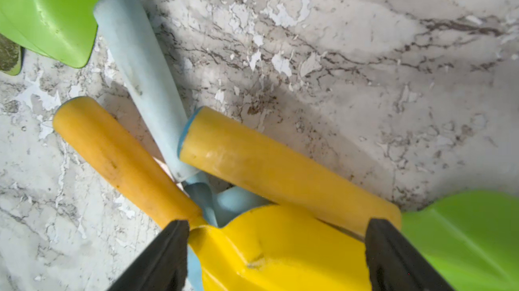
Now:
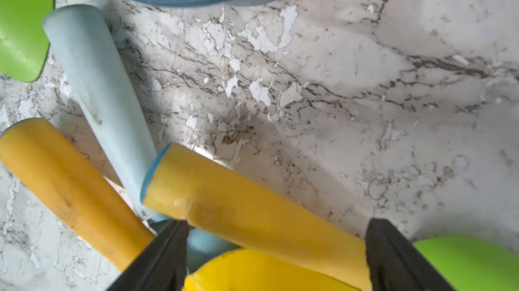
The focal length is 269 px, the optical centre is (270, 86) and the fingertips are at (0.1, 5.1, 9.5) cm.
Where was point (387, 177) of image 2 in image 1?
[406, 138]
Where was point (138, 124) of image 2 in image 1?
[173, 96]
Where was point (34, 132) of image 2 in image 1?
[83, 106]
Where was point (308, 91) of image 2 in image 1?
[326, 60]
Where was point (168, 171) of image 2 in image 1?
[200, 127]
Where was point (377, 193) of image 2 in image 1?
[396, 155]
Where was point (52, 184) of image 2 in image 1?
[100, 149]
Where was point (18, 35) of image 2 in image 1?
[70, 26]
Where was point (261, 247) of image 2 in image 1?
[285, 199]
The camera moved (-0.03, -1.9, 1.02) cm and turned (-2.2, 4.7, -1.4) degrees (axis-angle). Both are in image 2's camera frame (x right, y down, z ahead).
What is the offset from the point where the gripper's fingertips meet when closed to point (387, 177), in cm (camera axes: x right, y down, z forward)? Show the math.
Match in image 1: (406, 138)
Lens distortion: small
With the camera's turn undone = (406, 138) rotated by (2.2, -4.7, 1.4) degrees = (377, 129)
Parallax in y = 129 - 177 = -48 px
Pixels from centre = 129 - 86 = 43 px
Depth = (focal length * move down - pixels from centre * move ahead) / parallax = (269 * (-1.9) - 43 * 1.02) / (-48) = (-511.1 - 43.86) / (-48) = -554.96 / (-48) = 11.6 cm
Right of the camera: about 5.1 cm
Down from the camera: about 3.7 cm
From the fingertips = (right, down, depth) - fingertips = (5.1, 3.7, 11.6) - (0.1, 5.1, 9.5) = (5.0, -1.4, 2.1) cm
Is that point where the fingertips would close? no
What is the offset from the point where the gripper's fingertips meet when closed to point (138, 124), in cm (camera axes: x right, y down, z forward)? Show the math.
Match in image 1: (173, 96)
Lens distortion: small
With the camera's turn undone = (173, 96) rotated by (2.2, -4.7, 1.4) degrees = (147, 83)
Parallax in y = 83 - 124 = -41 px
Pixels from centre = 83 - 86 = -3 px
Depth = (focal length * move down - pixels from centre * move ahead) / parallax = (269 * (-1.9) - (-3) * 1.02) / (-41) = (-511.1 - (-3.06)) / (-41) = -508.04 / (-41) = 12.4 cm
Right of the camera = (x - centre x) * depth / focal length = (138 - 270) * 12.4 / 269 = -6.1 cm
Down from the camera = (y - centre y) * depth / focal length = (124 - 86) * 12.4 / 269 = 1.8 cm
From the fingertips = (right, down, depth) - fingertips = (-6.1, 1.8, 12.4) - (0.1, 5.1, 9.5) = (-6.2, -3.3, 2.9) cm
Is that point where the fingertips would close? no
